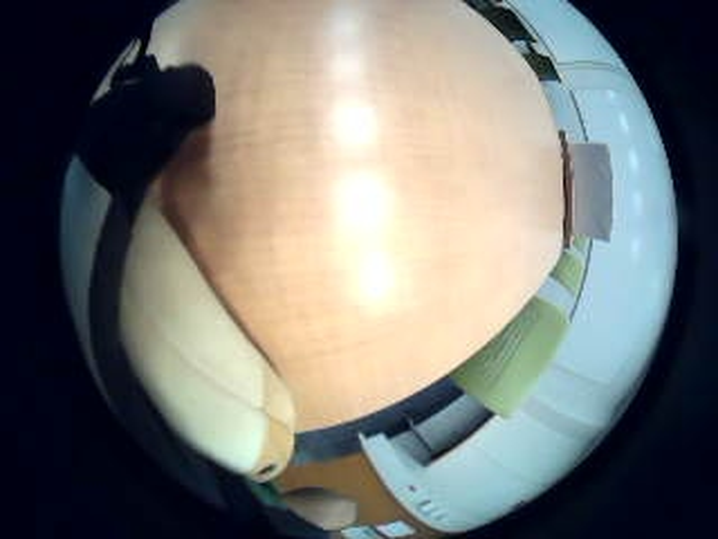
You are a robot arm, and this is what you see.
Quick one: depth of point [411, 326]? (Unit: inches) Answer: 2.9in.
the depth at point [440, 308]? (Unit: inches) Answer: 3.1in.
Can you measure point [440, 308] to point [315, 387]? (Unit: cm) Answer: 7.3cm.
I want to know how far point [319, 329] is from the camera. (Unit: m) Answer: 0.058m.
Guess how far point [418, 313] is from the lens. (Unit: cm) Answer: 7.4cm.
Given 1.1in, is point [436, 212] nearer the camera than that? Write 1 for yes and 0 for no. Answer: 0
